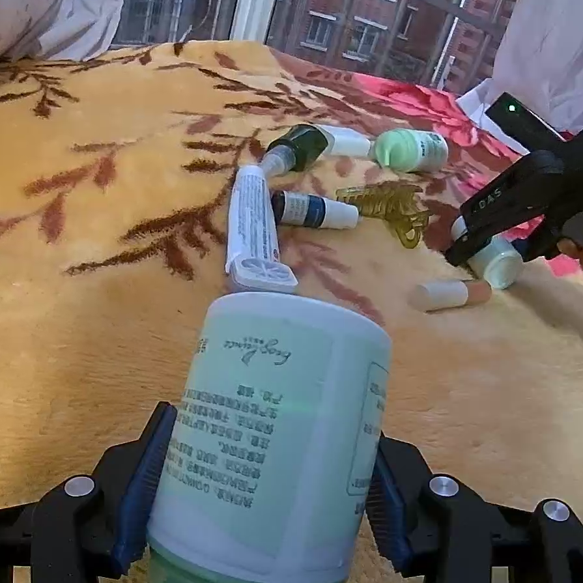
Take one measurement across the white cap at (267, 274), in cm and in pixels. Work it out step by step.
Actual size ≈ 3.2 cm
Opposite edges: (229, 273), (294, 275)
Size in the image = √((294 - 229)² + (275 - 273)²) = 65 px
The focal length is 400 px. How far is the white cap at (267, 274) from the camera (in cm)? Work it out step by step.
Distance = focal length · actual size / size in the image = 400 · 3.2 / 65 = 19.7 cm
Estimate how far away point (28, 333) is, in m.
0.15
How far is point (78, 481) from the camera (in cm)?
7.5
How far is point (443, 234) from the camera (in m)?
0.33
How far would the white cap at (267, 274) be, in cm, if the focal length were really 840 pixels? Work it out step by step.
Distance = focal length · actual size / size in the image = 840 · 3.2 / 65 = 41.4 cm
